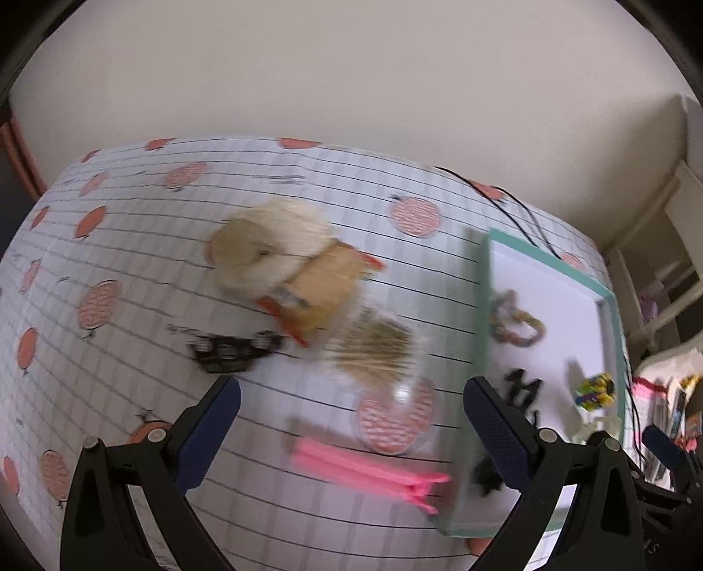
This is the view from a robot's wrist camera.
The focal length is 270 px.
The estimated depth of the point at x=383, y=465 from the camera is 6 in.
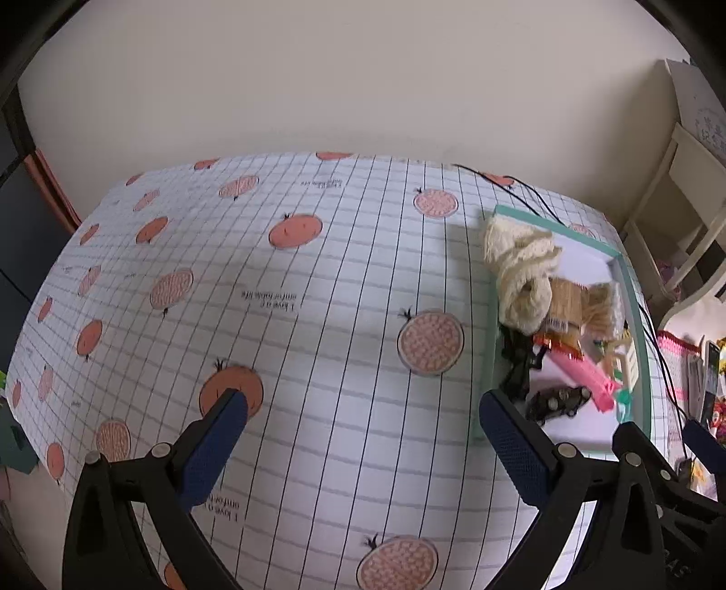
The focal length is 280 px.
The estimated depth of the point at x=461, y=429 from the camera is 8 in.
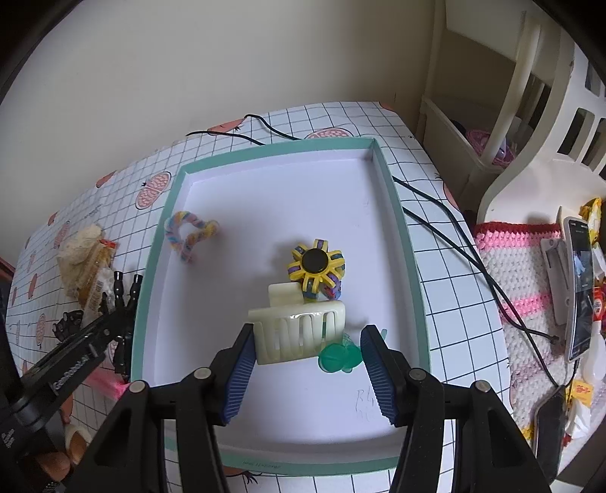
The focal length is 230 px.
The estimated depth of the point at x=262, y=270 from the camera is 8 in.
